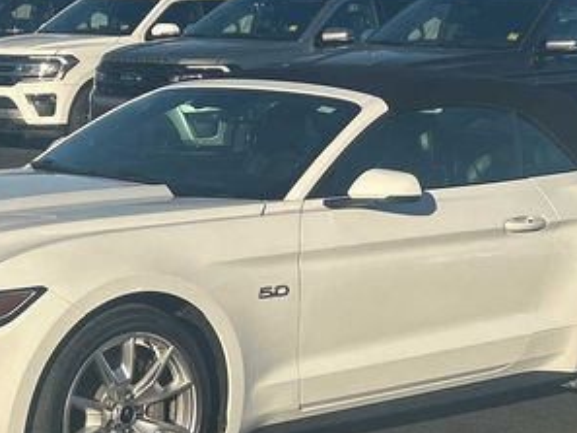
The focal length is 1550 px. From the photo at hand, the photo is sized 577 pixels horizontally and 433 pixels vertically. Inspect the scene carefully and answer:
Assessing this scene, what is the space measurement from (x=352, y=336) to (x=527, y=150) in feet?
4.69

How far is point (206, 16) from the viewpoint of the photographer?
16602 mm

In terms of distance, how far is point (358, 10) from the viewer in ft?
52.2

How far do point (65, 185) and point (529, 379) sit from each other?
2083 mm

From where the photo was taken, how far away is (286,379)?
5613mm

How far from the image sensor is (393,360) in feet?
19.5

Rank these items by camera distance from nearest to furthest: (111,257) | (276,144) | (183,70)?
(111,257) → (276,144) → (183,70)

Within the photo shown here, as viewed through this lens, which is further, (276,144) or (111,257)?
(276,144)

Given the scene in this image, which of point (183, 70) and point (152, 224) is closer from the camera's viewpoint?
point (152, 224)

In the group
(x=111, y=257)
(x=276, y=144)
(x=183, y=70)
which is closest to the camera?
(x=111, y=257)

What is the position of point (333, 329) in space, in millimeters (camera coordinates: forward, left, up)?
(5734, -163, -413)

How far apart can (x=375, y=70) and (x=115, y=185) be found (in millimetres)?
1311

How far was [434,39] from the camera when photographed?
1387cm

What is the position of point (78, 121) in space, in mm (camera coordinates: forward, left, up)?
(17019, 2310, 1049)

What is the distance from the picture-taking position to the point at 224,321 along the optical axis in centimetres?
537

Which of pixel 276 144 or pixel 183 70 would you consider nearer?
pixel 276 144

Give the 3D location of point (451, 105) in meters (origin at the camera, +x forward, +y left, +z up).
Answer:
(6.52, -0.68, 0.46)

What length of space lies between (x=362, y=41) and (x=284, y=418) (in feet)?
30.0

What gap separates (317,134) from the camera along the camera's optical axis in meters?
6.11

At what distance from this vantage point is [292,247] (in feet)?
18.4

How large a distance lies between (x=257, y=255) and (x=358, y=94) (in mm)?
1066

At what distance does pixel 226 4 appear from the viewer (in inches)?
649

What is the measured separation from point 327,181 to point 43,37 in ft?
40.3
